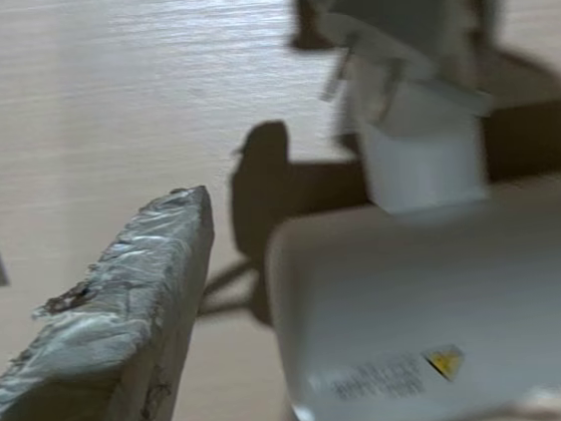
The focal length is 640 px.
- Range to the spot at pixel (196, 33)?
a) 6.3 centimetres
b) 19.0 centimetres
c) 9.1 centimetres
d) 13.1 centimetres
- b
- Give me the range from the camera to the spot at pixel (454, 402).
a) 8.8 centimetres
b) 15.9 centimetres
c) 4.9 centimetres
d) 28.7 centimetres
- b
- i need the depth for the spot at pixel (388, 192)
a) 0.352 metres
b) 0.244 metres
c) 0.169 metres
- c
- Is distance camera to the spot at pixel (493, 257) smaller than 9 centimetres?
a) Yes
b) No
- b
